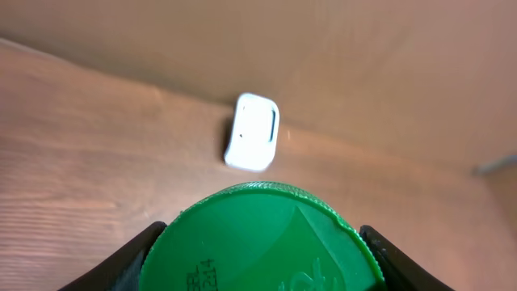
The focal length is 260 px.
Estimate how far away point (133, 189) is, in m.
0.433
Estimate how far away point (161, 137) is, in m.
0.498
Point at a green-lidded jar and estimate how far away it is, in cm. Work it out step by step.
Position in the image: (261, 238)
Opposite edges: (160, 236), (359, 236)
Size in the image = 359 − 160 = 199 px
Physical size ≈ 5.1 cm
Distance from the camera = focal length × physical size / size in the image = 260 × 5.1 / 199 = 6.7 cm
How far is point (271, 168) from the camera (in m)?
0.569
